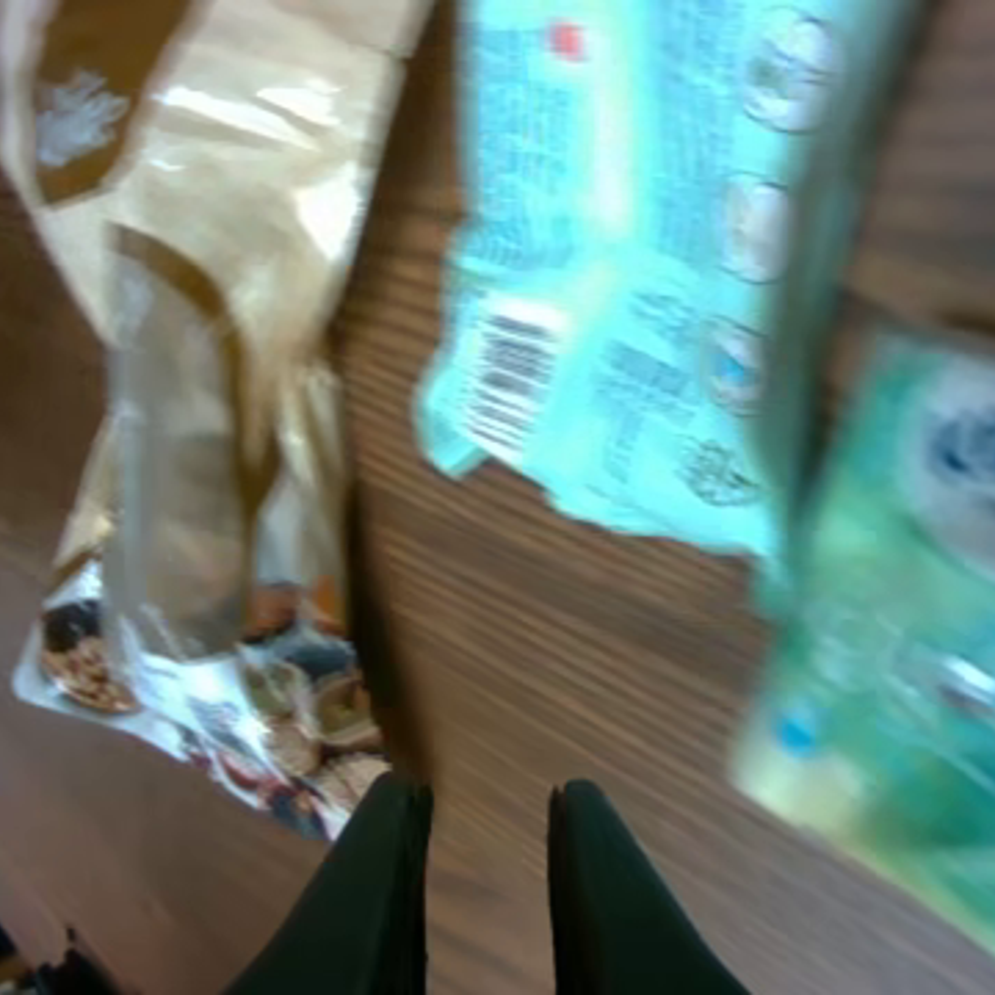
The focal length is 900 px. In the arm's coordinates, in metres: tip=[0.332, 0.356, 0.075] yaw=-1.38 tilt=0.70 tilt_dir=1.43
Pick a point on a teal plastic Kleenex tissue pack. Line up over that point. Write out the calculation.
Teal plastic Kleenex tissue pack: pixel (673, 114)
Where the gripper would land: (750, 653)
Gap right in the image ≈ -0.015 m
Gap up in the image ≈ 0.080 m
Image right, in the arm's axes = (cos(yaw), sin(yaw)) = (cos(-1.38), sin(-1.38)) = (0.190, -0.982)
Image up, in the arm's axes = (-sin(yaw), cos(yaw)) = (0.982, 0.190)
Move = gap right · image right + gap up · image up = -0.015 · (0.190, -0.982) + 0.080 · (0.982, 0.190) = (0.076, 0.030) m
Target = tip + move = (0.332, 0.356) + (0.076, 0.030) = (0.408, 0.386) m
Distance to move = √(0.076² + 0.030²) = 0.082 m
Already lined up (within 0.02 m)? 0.082 ≥ 0.02, so no
